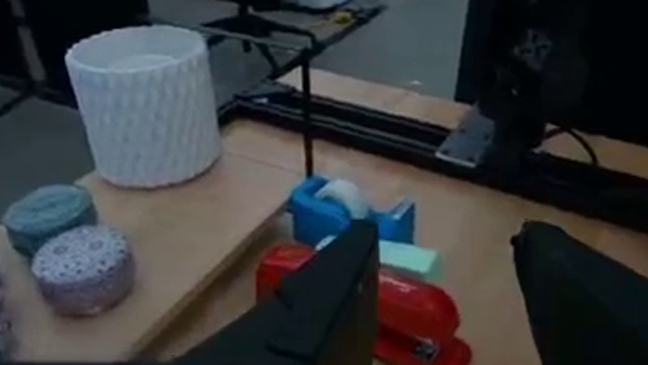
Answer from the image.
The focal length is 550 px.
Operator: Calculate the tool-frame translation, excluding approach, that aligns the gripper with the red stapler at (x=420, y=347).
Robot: 0.7cm to the right, then 22.1cm down
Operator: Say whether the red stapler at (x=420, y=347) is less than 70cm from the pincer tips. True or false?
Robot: True
